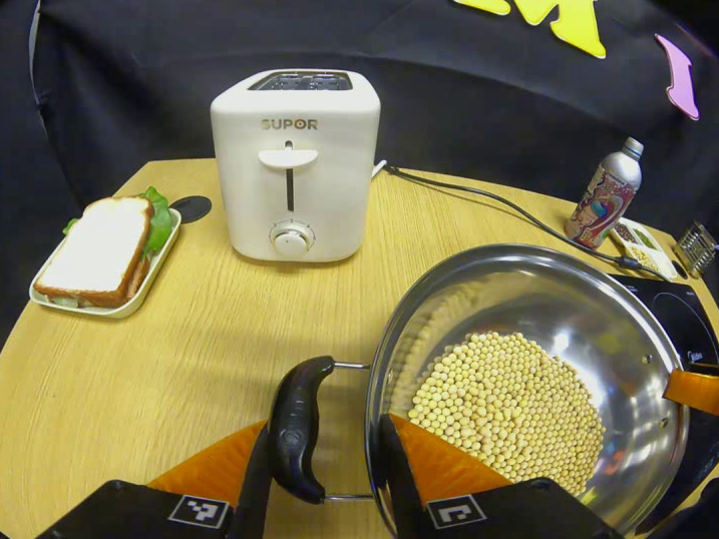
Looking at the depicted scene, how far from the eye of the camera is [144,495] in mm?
54

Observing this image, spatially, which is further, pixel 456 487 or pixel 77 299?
pixel 77 299

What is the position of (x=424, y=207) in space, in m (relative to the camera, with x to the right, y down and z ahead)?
(0.077, -0.082, 0.365)

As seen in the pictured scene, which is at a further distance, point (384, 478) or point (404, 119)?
point (404, 119)

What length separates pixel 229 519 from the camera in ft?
0.183

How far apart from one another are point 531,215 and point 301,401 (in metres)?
0.415

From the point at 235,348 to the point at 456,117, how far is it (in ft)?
1.756

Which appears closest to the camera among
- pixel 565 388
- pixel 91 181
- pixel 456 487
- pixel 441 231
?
pixel 456 487

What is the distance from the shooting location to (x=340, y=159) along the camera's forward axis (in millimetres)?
200

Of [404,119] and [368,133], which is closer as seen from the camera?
[368,133]

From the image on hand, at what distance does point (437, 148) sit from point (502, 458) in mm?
540

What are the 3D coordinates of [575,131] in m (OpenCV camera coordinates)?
(0.459, -0.337, 0.505)

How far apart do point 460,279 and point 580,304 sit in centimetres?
12.6

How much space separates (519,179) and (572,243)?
0.288 meters

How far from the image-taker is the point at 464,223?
1.172ft

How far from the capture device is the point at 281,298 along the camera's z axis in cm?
23.9

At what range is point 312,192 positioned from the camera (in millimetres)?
214

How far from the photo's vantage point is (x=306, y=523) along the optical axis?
4.81 inches

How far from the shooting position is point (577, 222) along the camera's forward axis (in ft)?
1.195

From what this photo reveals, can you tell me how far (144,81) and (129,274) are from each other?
0.422 m

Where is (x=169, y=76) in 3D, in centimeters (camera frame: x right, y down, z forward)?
(-29.1, -35.9, 35.5)

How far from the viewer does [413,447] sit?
10.8 cm

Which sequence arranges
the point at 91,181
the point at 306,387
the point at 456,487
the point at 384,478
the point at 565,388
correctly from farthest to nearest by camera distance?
the point at 91,181 → the point at 565,388 → the point at 306,387 → the point at 384,478 → the point at 456,487
